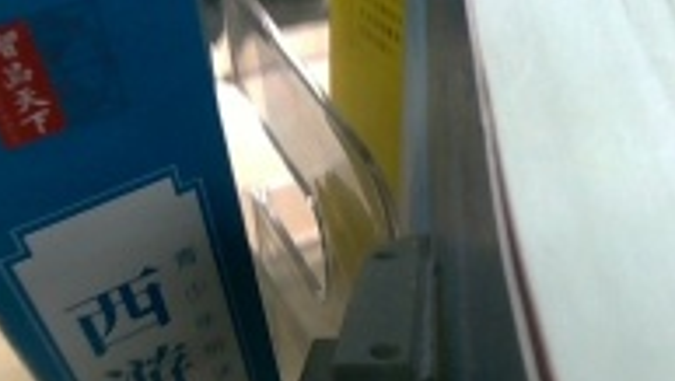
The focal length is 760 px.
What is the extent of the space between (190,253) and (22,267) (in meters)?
0.018

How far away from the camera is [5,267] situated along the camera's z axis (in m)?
0.081

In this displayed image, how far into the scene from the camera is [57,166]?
0.254ft

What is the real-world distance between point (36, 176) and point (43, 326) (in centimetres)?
2.0

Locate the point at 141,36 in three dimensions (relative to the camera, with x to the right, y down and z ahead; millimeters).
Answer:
(-18, -14, 74)

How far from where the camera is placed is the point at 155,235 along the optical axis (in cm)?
8.8

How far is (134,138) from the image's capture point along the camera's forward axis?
0.263ft

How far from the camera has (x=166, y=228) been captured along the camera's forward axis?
8.9 centimetres

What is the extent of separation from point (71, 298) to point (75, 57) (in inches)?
1.14

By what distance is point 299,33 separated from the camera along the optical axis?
11.20 inches

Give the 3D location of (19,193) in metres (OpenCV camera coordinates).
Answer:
(-0.030, 0.001, 0.077)

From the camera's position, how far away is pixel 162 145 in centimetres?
8.2

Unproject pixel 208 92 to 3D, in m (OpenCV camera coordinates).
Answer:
(-0.013, -0.010, 0.081)

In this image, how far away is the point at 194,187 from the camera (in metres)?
0.087

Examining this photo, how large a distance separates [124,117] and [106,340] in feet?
0.099

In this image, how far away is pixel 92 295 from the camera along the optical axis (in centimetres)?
8.9
